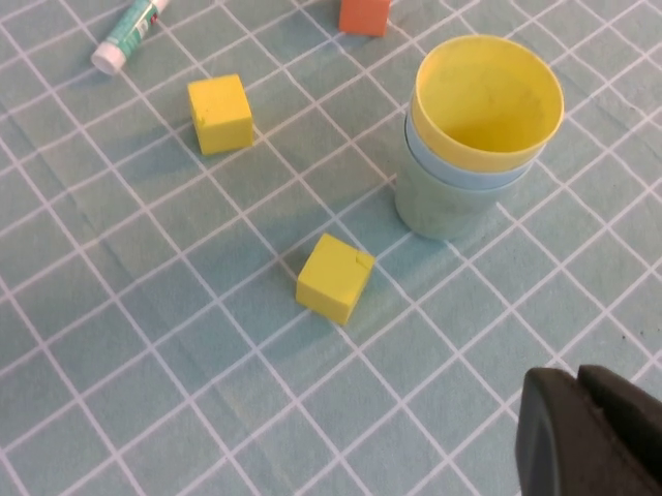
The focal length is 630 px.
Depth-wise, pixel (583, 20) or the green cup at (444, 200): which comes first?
The green cup at (444, 200).
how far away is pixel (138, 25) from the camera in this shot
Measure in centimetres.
46 cm.
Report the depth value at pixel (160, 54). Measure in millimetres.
470 mm.
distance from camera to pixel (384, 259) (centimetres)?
41 cm.
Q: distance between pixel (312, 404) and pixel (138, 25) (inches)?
12 in.
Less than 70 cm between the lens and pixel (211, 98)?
Yep.
